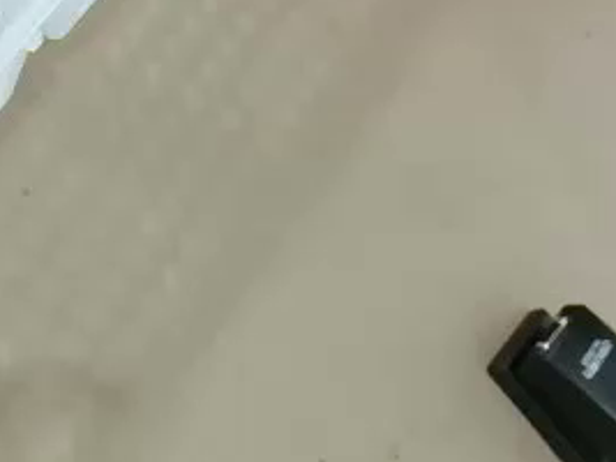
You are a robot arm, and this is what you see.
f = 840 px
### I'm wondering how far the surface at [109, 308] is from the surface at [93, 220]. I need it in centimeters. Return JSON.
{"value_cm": 2.8}

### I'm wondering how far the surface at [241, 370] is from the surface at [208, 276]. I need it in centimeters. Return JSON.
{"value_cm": 3.1}

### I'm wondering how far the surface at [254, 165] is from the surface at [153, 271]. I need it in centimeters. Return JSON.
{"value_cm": 5.1}

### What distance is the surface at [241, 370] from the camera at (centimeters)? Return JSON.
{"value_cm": 25.9}

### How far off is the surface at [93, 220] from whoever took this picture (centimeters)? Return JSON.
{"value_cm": 25.4}

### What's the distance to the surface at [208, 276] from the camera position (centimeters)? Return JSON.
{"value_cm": 26.3}

